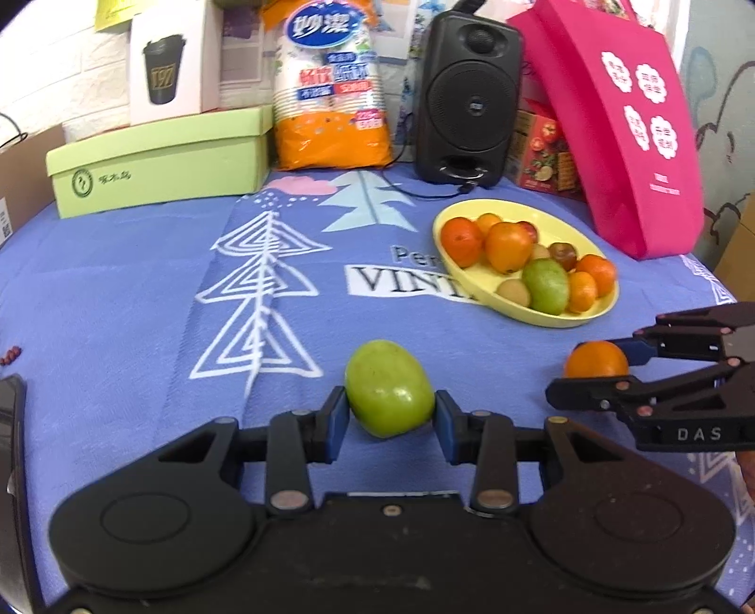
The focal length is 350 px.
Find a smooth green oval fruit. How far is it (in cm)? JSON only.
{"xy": [390, 388], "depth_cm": 13.3}
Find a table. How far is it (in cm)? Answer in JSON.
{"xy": [118, 293], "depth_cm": 21.3}
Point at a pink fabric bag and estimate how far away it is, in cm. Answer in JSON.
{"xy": [618, 123], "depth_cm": 35.3}
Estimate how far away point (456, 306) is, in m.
0.26
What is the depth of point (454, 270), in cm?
28.1
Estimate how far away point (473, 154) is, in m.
0.43
